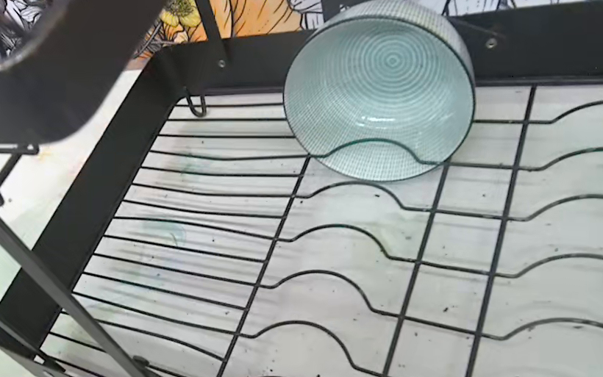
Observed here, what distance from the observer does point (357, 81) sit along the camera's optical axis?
368mm

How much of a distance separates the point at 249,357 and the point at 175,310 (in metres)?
0.073

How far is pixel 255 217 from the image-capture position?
37.4cm

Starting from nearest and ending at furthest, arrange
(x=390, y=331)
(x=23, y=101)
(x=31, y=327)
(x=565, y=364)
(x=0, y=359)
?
(x=23, y=101) < (x=565, y=364) < (x=390, y=331) < (x=31, y=327) < (x=0, y=359)

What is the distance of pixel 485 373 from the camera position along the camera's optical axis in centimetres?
26.3

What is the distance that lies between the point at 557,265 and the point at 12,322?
327mm

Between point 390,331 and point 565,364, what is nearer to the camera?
point 565,364

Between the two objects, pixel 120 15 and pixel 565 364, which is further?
pixel 565 364

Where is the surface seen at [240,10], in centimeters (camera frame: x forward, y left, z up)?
(54.4, 6.8, 16.1)

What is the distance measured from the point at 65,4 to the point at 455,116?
27.7cm

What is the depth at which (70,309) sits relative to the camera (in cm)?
15.8

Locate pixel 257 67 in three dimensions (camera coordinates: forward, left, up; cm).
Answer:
(43.5, 4.1, 8.8)

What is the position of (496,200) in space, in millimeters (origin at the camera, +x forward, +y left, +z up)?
(326, -105, -11)

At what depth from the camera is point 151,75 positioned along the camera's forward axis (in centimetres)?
43.6

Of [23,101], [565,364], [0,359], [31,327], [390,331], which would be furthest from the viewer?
[0,359]

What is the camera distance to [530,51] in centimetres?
36.8

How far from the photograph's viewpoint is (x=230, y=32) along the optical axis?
0.564 metres

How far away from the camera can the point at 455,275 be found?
0.978 feet

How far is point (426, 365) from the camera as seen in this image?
0.886 ft

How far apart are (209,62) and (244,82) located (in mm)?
33

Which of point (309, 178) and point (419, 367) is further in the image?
point (309, 178)

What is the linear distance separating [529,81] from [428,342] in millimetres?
181

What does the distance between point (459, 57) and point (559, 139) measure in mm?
88
